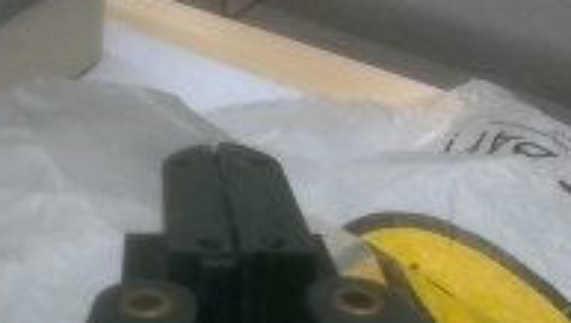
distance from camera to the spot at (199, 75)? 44.4 centimetres
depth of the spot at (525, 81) 194.8 centimetres
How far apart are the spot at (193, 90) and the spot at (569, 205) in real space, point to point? 24.2 centimetres
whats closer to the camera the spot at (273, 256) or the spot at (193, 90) The spot at (273, 256)
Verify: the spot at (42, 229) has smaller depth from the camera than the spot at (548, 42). Yes
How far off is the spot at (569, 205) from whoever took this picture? 26.6 centimetres
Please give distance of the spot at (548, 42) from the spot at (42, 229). 208.4 centimetres
